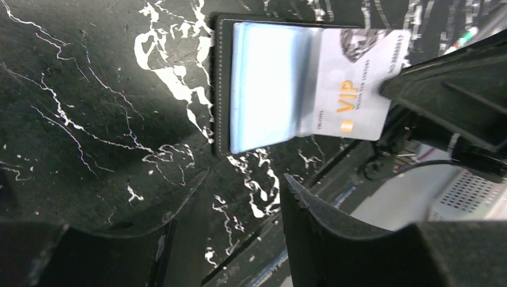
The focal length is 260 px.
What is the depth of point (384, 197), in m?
0.45
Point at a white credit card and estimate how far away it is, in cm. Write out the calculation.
Location: (363, 53)
Edge pixels: (353, 138), (366, 30)
Size in pixels = sqrt((366 - 353)^2 + (138 - 30)^2) = 109 px
Actual size: about 7.6 cm
Depth = focal length * actual size / size in pixels = 260 * 7.6 / 109 = 18.1 cm
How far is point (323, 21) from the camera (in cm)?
21.9
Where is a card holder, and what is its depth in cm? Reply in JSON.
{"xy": [266, 46], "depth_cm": 18.6}
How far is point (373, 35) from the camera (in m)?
0.16
